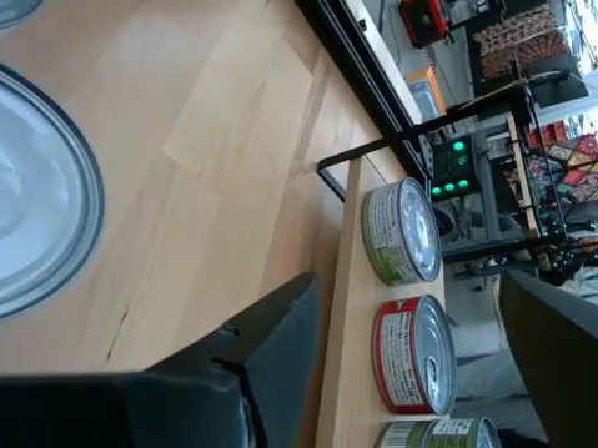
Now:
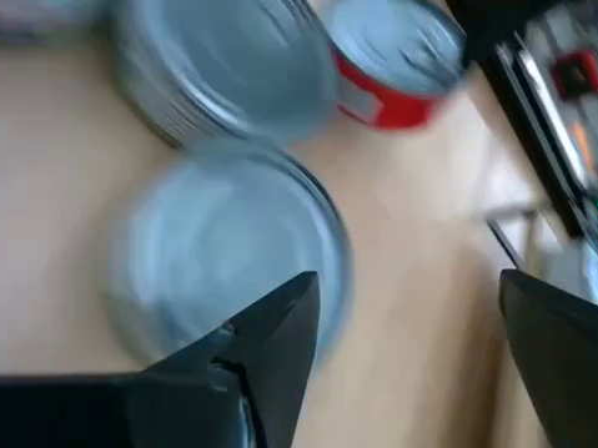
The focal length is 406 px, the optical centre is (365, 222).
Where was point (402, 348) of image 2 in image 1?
[218, 309]
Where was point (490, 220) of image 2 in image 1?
[319, 168]
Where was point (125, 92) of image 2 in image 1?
out of view
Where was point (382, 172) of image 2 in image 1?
[172, 123]
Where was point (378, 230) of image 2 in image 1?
[173, 188]
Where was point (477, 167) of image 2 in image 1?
[299, 112]
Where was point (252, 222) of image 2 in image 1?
out of view
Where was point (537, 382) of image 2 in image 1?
on the gripper
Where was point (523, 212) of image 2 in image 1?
[347, 155]
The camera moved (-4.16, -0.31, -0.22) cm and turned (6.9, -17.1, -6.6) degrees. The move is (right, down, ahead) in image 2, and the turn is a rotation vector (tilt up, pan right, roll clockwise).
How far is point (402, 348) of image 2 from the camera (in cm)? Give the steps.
Same point in image 1: (218, 309)
Lens distortion: small
Without the rotation = (218, 309) rotated by (-6.9, 17.1, 6.6) degrees = (331, 344)
Disparity in x = 331 − 402 = -71 px
Pixels from centre = 331 − 365 = -34 px
Depth = (focal length × move right − pixels from centre × move ahead) ÷ disparity = (406 × (-4.16) − (-34) × (-0.22)) ÷ (-71) = (-1688.96 − 7.48) ÷ (-71) = -1696.44 ÷ (-71) = 23.9 cm
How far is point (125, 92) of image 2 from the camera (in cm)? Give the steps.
Same point in image 1: out of view, so can't triangulate
Depth by eye ≈ 14.5 cm
